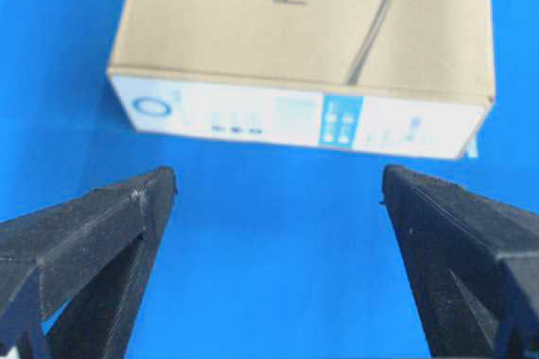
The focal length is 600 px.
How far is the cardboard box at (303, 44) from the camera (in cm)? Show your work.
Physical span ≈ 20.2 cm
Endpoints: (114, 44), (493, 44)
Span in pixels = 493 - 114 = 379 px
Depth = focal length * physical span / span in pixels = 600 * 20.2 / 379 = 32.0 cm
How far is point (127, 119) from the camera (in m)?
0.380
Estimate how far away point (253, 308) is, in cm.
33.7
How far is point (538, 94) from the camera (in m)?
0.392
